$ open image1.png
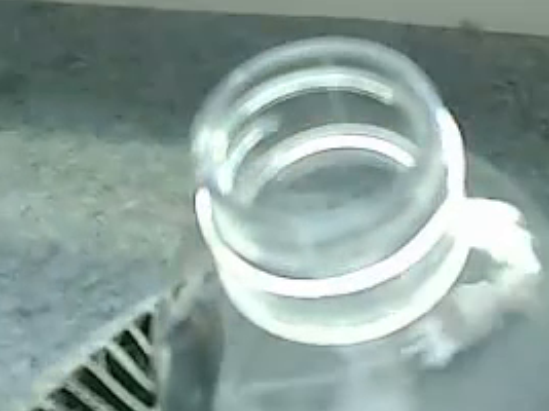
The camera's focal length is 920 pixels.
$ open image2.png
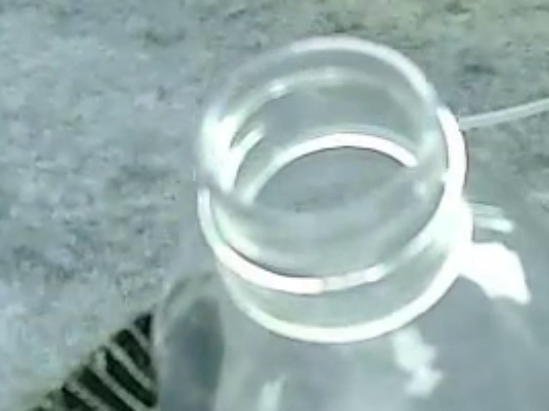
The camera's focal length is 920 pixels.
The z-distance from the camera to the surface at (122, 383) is 11 centimeters.
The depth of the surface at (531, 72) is 26 centimeters.
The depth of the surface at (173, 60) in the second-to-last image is 47 centimeters.
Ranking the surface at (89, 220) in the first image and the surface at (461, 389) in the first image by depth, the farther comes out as the surface at (89, 220) in the first image.
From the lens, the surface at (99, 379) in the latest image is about 11 centimeters away.
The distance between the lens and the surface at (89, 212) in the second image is 24 centimeters.
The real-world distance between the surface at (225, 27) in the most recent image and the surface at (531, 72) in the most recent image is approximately 9 centimeters.
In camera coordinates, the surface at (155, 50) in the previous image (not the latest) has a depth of 48 centimeters.
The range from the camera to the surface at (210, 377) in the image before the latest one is 10 centimeters.
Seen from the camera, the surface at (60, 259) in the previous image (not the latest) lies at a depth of 36 centimeters.
